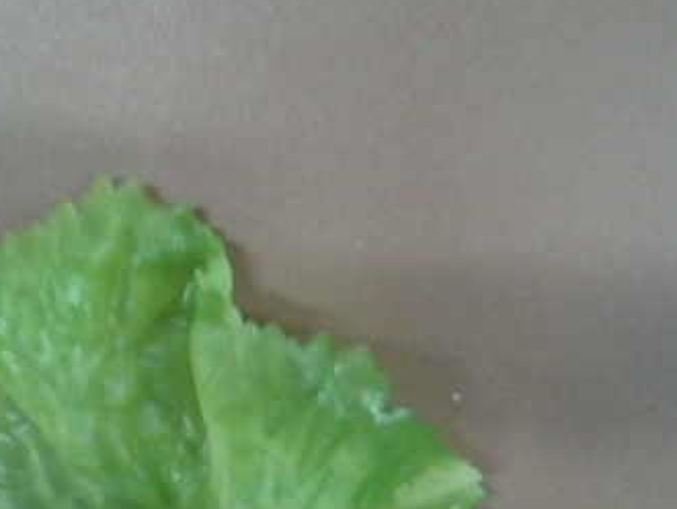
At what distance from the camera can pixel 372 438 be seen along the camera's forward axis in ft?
0.437

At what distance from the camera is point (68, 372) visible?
5.59 inches

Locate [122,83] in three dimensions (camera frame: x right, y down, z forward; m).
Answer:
(-0.041, -0.033, 0.152)

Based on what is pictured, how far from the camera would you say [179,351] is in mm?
147

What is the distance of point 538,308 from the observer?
0.154 metres

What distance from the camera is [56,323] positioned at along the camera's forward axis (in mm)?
142

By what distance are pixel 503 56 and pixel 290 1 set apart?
4.1 cm

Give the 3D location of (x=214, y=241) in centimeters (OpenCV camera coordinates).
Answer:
(-2.3, -0.2, 14.9)

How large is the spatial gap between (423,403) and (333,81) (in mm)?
65

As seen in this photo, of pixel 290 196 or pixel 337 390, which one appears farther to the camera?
pixel 290 196

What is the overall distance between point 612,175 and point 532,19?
32mm

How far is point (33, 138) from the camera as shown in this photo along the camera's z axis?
0.154 metres

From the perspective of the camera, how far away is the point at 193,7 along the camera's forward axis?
0.491 ft

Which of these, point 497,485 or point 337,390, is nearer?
point 337,390

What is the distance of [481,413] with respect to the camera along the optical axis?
6.16 inches

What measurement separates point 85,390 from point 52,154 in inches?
1.84

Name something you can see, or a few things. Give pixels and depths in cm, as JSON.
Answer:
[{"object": "green lettuce leaf", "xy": [158, 409], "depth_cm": 14.8}]
